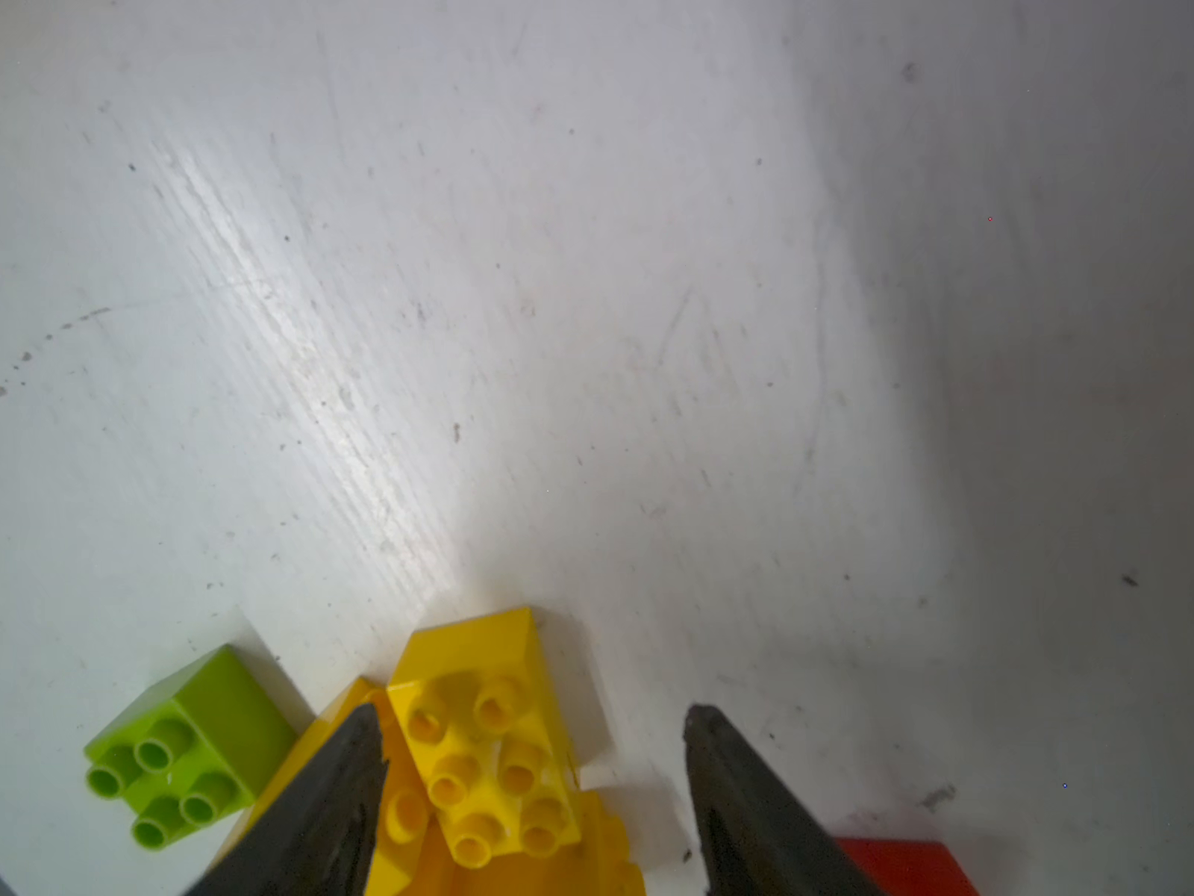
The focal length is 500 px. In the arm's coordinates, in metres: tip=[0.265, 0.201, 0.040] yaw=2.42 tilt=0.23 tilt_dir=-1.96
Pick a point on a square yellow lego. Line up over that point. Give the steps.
Square yellow lego: pixel (471, 688)
Where the gripper would land: (525, 679)
Offset right in the image ≈ -0.012 m
Offset up in the image ≈ -0.004 m
Image right, in the arm's axes = (cos(yaw), sin(yaw)) = (cos(2.42), sin(2.42)) = (-0.751, 0.661)
Image up, in the arm's axes = (-sin(yaw), cos(yaw)) = (-0.661, -0.751)
Move = offset right × image right + offset up × image up = -0.012 × (-0.751, 0.661) + (-0.004) × (-0.661, -0.751) = (0.012, -0.005) m
Goal = tip + move = (0.265, 0.201) + (0.012, -0.005) = (0.277, 0.196) m
Length of the move = √(0.012² + (-0.005)²) = 0.013 m
Lined up already (within 0.02 m)? 0.013 < 0.02, so yes
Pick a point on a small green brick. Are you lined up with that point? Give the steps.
Small green brick: pixel (187, 754)
Where the gripper would land: (525, 679)
Offset right in the image ≈ -0.081 m
Offset up in the image ≈ -0.025 m
Image right, in the arm's axes = (cos(yaw), sin(yaw)) = (cos(2.42), sin(2.42)) = (-0.751, 0.661)
Image up, in the arm's axes = (-sin(yaw), cos(yaw)) = (-0.661, -0.751)
Move = offset right × image right + offset up × image up = -0.081 × (-0.751, 0.661) + (-0.025) × (-0.661, -0.751) = (0.077, -0.035) m
Goal = tip + move = (0.265, 0.201) + (0.077, -0.035) = (0.342, 0.166) m
Length of the move = √(0.077² + (-0.035)²) = 0.085 m
Lined up (within 0.02 m)? 0.085 ≥ 0.02, so no
